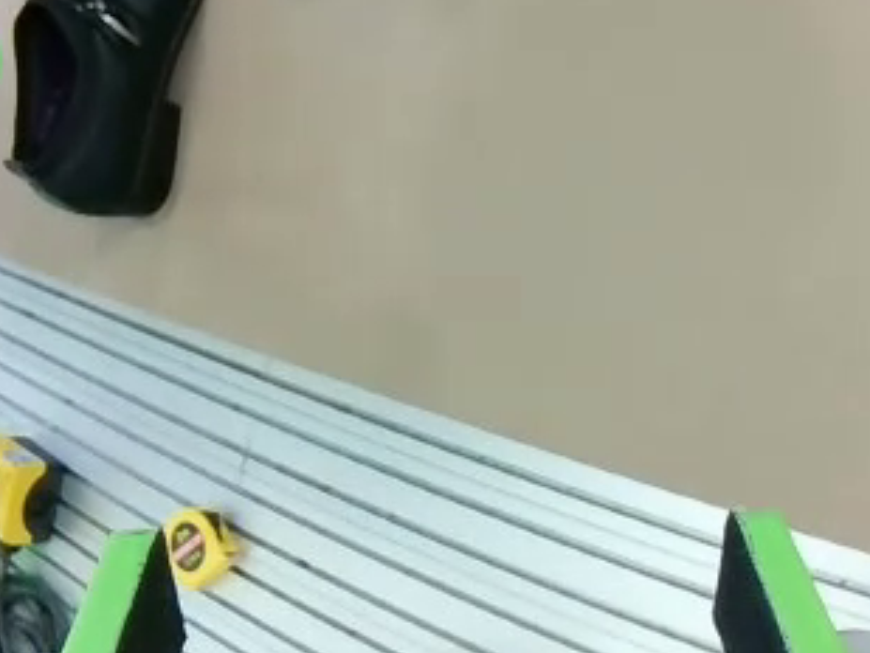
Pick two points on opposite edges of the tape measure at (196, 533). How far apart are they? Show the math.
True size ≈ 6.0 cm
Opposite edges: (188, 507), (213, 582)
Size in the image = √((213 - 188)² + (582 - 507)²) = 79 px
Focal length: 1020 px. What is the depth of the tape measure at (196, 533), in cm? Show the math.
Distance = focal length · true size / size in the image = 1020 · 6.0 / 79 = 77.5 cm
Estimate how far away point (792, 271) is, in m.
0.418
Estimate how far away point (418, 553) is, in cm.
66.5
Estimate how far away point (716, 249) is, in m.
0.439
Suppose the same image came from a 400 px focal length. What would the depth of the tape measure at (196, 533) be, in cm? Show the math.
Distance = focal length · true size / size in the image = 400 · 6.0 / 79 = 30.4 cm
